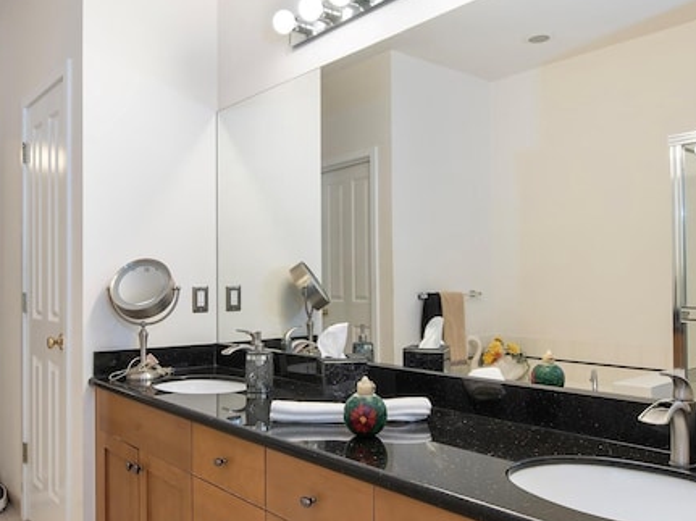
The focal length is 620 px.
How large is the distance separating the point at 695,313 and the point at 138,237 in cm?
199

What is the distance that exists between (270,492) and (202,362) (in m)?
1.35

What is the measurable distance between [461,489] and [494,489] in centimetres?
6

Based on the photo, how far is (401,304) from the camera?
195 cm

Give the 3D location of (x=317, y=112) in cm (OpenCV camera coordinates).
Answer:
(-12, -55, 232)

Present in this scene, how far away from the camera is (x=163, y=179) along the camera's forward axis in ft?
8.54

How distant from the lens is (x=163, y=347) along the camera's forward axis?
101 inches

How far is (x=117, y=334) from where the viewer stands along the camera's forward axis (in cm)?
242

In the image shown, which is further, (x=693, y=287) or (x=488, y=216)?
(x=488, y=216)

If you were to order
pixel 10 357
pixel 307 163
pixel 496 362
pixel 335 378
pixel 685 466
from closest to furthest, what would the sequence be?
1. pixel 685 466
2. pixel 496 362
3. pixel 335 378
4. pixel 307 163
5. pixel 10 357

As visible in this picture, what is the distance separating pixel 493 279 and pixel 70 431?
178cm

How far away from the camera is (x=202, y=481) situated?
66.4 inches

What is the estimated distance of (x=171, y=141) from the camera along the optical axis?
2.64m

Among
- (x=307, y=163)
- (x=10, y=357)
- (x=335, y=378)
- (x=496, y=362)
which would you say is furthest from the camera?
(x=10, y=357)

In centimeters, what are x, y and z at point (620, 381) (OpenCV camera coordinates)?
(61, 27, 142)

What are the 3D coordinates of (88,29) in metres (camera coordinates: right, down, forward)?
(-1.03, -0.91, 2.40)

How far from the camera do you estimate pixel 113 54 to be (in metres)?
2.47

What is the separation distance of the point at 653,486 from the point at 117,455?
1.77 meters

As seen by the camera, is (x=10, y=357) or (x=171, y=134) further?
(x=10, y=357)

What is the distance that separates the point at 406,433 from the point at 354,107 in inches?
45.7

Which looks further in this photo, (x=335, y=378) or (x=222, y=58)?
(x=222, y=58)

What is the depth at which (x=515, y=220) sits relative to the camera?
5.39 feet

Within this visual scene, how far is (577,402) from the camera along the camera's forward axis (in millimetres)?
1446
